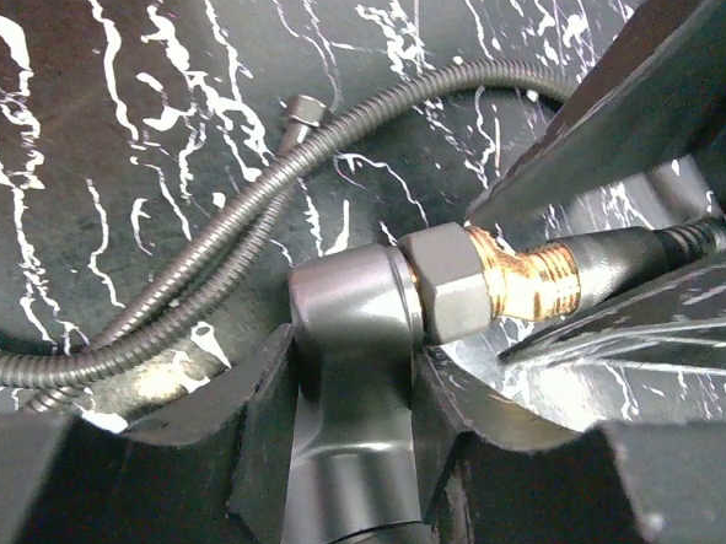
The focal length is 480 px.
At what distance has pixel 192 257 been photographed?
21.7 centimetres

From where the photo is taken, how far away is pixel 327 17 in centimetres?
25.9

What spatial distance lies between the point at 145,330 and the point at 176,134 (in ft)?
0.324

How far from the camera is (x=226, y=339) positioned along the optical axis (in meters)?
0.235

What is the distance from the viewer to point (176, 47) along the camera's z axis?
241 millimetres

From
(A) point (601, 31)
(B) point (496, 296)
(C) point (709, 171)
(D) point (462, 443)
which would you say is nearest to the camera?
(D) point (462, 443)

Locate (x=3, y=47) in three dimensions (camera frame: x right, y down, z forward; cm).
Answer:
(-17.1, -10.7, 22.5)

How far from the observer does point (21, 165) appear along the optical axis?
0.222 metres

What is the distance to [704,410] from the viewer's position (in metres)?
0.289

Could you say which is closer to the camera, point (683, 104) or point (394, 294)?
point (394, 294)

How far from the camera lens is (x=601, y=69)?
13.1cm

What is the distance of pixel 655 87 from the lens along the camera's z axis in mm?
124

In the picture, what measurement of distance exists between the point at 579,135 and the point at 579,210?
159mm

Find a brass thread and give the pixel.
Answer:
(532, 279)

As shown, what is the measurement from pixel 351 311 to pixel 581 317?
68 mm

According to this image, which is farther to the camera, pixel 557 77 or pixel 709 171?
pixel 557 77

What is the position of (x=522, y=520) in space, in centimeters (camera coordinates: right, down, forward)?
(1.8, 2.9, 5.5)

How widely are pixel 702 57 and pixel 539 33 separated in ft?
0.627

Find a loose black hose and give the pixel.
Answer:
[211,236]
